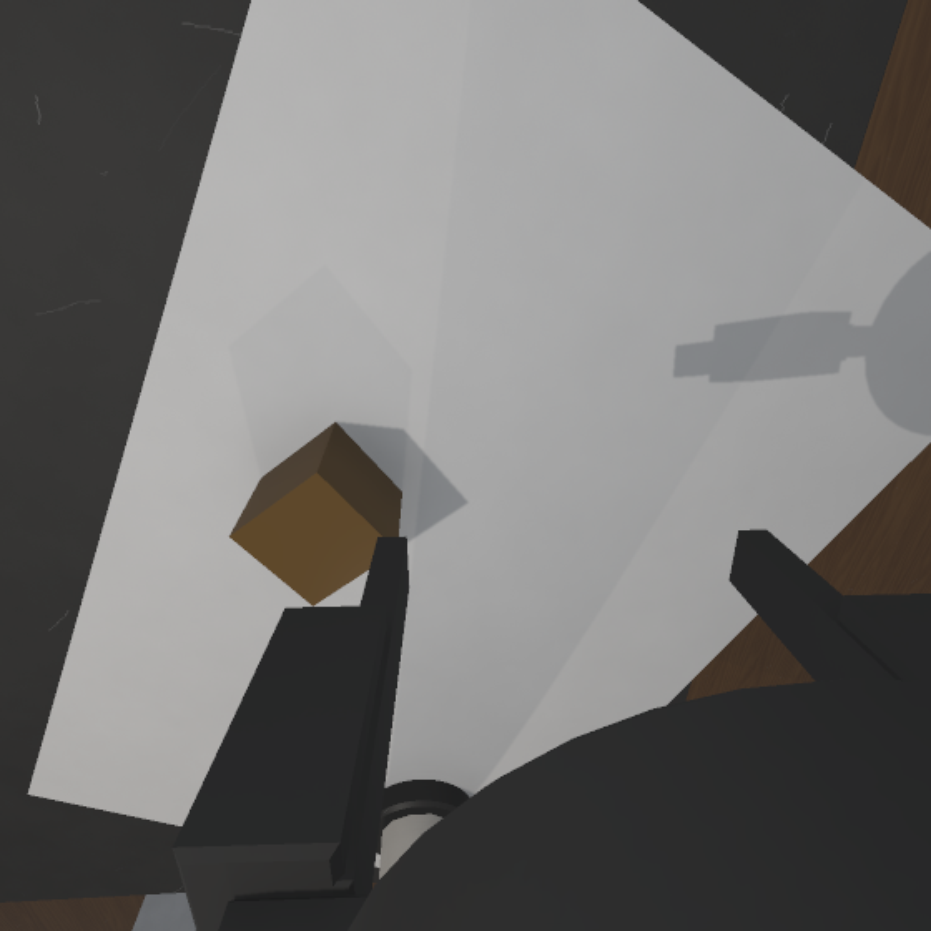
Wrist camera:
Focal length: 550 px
fingertip-to-block lateral offset	left: 9 cm
pixel <326, 231> fingertip range	20 cm
TCP lateral offset to pixel <632, 351>	right: 7 cm
side shift to align with pixel <138, 376>	left: 18 cm
Aim at pixel <632, 351> image vertical direction	up
forward gap from the fingertips along the approach axis to the block	12 cm
tool tip to pixel <138, 376> along axis	17 cm
